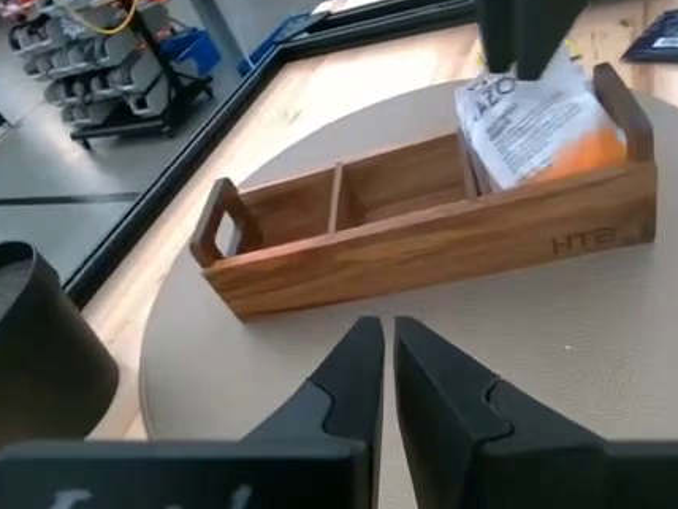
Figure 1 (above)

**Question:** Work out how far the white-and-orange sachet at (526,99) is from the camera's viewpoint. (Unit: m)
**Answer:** 0.246 m.

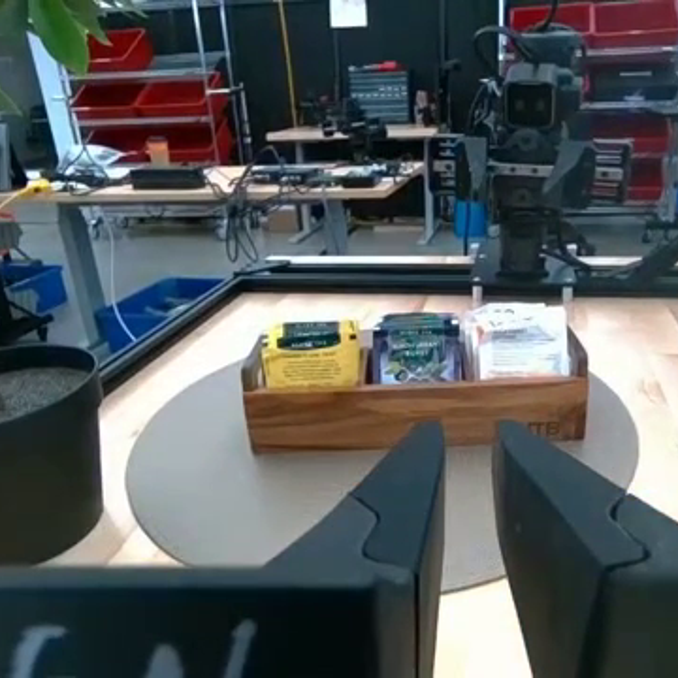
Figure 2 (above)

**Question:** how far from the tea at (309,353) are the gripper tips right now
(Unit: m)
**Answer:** 0.326 m.

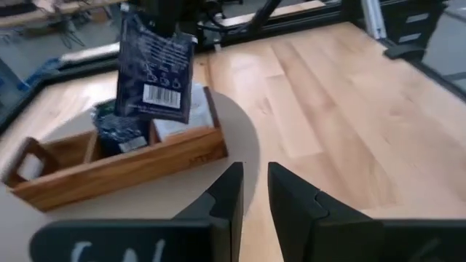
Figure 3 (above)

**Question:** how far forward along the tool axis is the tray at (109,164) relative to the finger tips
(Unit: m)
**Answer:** 0.137 m.

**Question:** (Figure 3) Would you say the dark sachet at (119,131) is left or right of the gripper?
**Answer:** Left.

